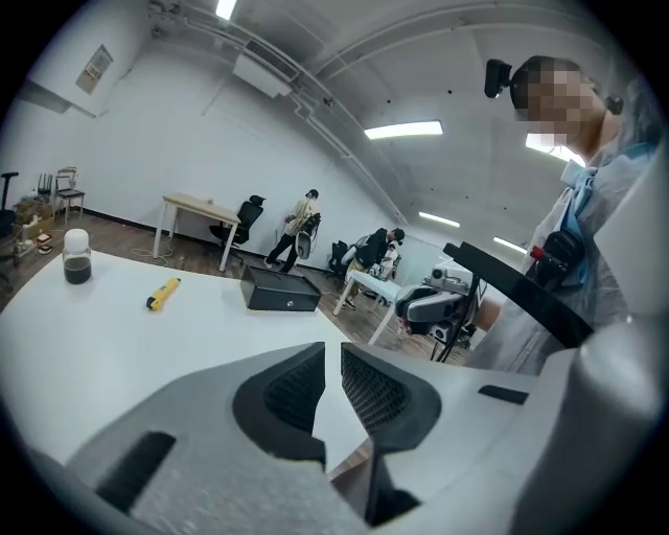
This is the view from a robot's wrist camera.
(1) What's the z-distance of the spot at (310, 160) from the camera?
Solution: 2.848 metres
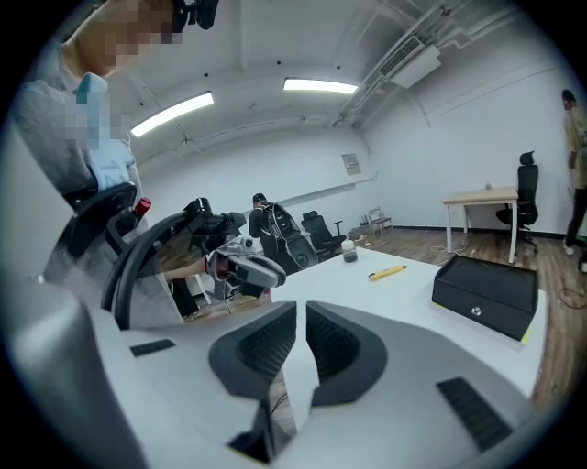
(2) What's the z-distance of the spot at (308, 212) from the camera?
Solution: 2.941 metres
